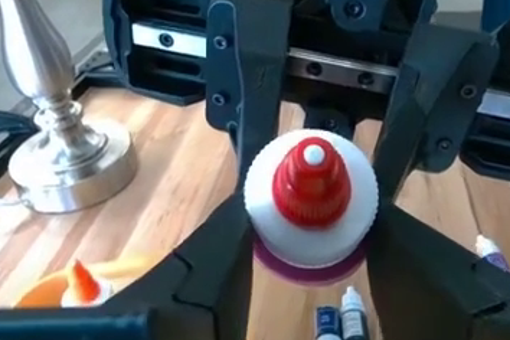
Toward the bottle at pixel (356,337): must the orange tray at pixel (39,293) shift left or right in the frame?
right
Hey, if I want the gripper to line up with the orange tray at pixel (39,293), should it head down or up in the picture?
down
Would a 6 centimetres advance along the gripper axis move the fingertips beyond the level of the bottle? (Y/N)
N
